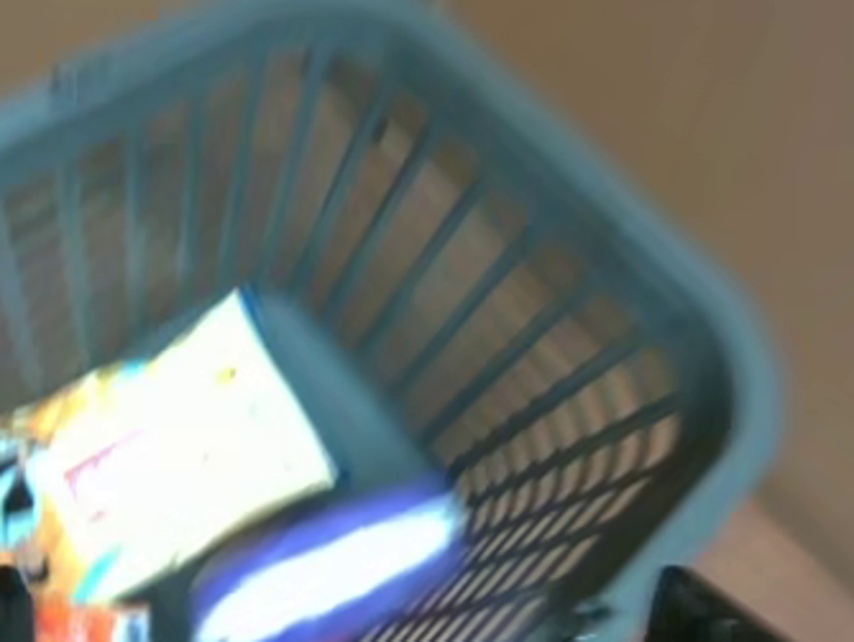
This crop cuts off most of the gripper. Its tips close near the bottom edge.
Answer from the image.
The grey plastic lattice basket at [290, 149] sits 398 mm from the gripper's fingertips.
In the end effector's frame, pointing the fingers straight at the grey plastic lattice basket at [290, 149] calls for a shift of 20 mm left and 49 mm down.
